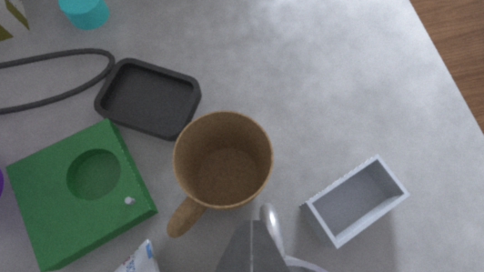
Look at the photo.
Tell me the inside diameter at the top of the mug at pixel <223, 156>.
6.8 cm
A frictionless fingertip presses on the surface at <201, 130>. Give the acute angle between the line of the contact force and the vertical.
87 degrees
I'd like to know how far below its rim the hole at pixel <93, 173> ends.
1.4 cm
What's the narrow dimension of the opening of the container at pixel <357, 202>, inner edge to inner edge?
3.5 cm
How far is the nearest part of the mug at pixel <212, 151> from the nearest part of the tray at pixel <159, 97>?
2.9 cm
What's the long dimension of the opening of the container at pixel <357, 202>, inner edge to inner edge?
7.0 cm
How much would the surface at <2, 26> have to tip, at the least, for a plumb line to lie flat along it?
0 degrees
